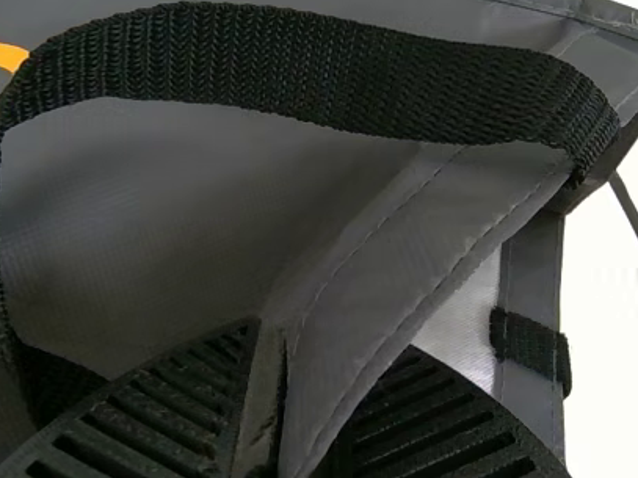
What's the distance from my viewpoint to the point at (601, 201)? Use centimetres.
54.5 centimetres from the camera.
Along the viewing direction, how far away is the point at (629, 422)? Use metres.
The depth is 0.451 metres.
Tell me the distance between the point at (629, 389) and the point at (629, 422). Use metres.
That's roughly 0.027 metres.
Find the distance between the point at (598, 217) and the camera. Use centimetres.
Around 53.4 centimetres.
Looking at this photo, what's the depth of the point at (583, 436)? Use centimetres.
Around 43.1 centimetres.
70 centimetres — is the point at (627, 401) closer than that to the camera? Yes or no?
yes
